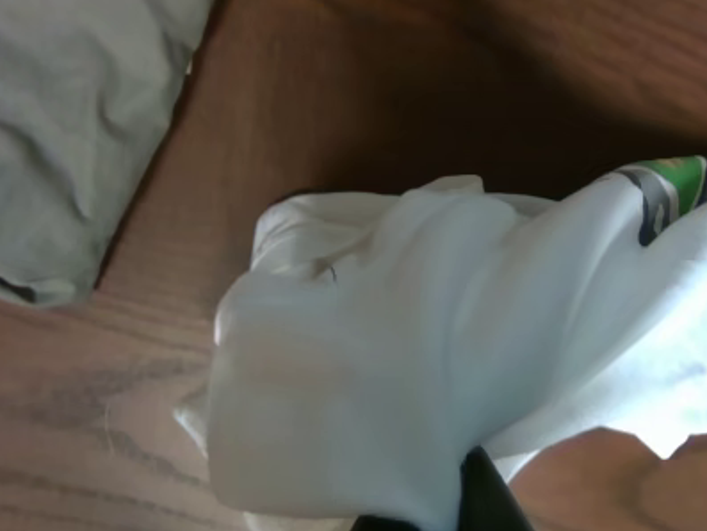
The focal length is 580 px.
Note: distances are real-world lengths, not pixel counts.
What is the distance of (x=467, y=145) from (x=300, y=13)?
10.8 cm

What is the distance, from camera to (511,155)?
307 millimetres

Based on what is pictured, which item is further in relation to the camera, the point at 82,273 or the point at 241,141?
the point at 241,141

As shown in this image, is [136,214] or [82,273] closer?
[82,273]

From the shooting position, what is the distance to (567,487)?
1.035 ft

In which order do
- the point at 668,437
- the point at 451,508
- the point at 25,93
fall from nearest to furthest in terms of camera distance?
the point at 451,508, the point at 25,93, the point at 668,437

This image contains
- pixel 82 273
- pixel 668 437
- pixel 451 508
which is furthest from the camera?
pixel 668 437

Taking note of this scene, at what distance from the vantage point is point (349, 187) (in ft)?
0.997

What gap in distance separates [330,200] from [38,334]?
153 millimetres

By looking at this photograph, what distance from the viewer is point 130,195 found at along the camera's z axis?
279 mm

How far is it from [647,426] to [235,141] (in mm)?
262

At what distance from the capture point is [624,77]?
308 mm

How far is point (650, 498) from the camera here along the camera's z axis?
0.318 m

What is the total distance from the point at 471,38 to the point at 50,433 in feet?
0.953

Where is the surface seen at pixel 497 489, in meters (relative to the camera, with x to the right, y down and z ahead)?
(0.019, 0.029, 0.072)

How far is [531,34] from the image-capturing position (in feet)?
0.999

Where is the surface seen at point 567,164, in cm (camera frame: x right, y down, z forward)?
(11.9, -5.6, 30.8)

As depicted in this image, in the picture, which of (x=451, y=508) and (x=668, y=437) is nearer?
(x=451, y=508)

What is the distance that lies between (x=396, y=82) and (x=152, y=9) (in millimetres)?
116

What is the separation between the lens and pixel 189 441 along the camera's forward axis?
1.006ft

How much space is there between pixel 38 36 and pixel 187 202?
90mm

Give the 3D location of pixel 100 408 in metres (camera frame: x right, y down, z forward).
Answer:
(-0.122, 0.070, 0.304)

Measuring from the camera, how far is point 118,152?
0.264m
